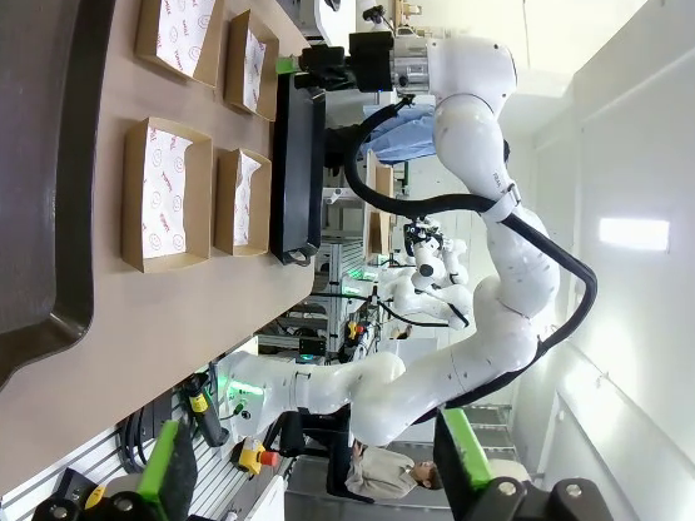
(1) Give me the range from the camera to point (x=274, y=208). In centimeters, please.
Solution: 79.4 centimeters
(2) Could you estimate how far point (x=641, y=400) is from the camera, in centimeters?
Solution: 235.1 centimeters
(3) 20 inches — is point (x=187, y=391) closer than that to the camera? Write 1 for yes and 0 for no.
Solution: 0
